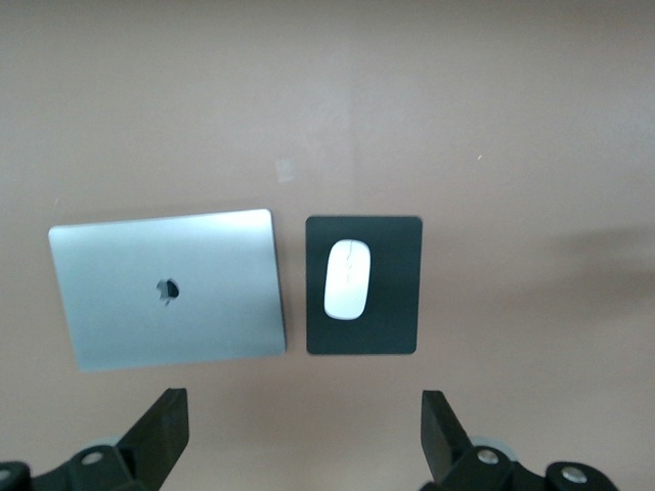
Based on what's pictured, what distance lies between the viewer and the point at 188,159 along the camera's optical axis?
531 millimetres

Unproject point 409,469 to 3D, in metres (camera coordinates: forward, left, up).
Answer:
(0.633, -0.127, -0.352)

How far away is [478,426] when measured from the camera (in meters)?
0.622

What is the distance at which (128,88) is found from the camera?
511 mm

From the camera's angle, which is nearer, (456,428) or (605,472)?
(456,428)

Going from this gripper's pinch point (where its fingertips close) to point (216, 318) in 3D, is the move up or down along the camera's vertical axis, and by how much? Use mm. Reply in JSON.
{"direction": "down", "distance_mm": 35}

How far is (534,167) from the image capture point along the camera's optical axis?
547 mm

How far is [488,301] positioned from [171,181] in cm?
48.1

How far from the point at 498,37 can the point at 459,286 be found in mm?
339

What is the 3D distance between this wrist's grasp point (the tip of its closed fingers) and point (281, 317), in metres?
0.409

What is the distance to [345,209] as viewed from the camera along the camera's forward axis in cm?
55.0

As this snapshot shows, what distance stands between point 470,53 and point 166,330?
562 millimetres

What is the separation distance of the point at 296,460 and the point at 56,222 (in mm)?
499

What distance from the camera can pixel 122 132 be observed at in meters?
0.521

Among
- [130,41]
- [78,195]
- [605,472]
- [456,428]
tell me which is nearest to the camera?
[456,428]

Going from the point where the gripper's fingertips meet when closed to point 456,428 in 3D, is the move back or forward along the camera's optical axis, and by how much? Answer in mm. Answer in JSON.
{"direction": "back", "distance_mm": 44}

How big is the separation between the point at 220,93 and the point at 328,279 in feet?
0.945

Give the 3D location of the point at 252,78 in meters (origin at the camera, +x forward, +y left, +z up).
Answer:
(0.514, 0.102, 0.223)

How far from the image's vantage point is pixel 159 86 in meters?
0.512

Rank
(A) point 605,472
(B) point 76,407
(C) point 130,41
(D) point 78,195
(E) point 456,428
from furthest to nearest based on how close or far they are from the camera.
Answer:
(A) point 605,472
(B) point 76,407
(D) point 78,195
(C) point 130,41
(E) point 456,428

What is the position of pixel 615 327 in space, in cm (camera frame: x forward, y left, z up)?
(59.6, -43.2, -11.8)

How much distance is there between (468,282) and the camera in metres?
0.576

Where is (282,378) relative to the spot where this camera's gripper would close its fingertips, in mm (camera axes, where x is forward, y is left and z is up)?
(431, 61, -132)

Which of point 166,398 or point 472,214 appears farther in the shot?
point 472,214

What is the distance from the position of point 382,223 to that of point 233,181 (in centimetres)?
21.2

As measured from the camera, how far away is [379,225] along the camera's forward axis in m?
0.556

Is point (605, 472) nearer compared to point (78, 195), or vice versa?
point (78, 195)
